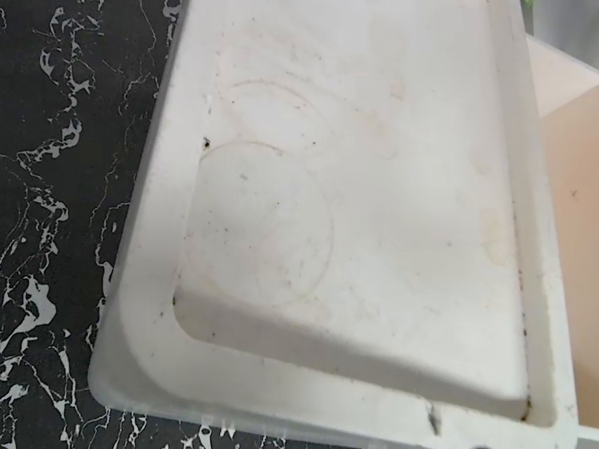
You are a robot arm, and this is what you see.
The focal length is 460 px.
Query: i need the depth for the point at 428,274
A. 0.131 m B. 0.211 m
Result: B
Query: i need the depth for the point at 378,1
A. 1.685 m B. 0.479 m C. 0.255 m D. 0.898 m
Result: C
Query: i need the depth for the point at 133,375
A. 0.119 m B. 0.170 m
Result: A
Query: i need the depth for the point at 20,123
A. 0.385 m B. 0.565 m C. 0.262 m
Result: A
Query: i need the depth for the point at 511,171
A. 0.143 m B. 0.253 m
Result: B
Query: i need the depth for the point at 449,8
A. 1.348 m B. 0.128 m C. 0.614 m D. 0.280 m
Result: D
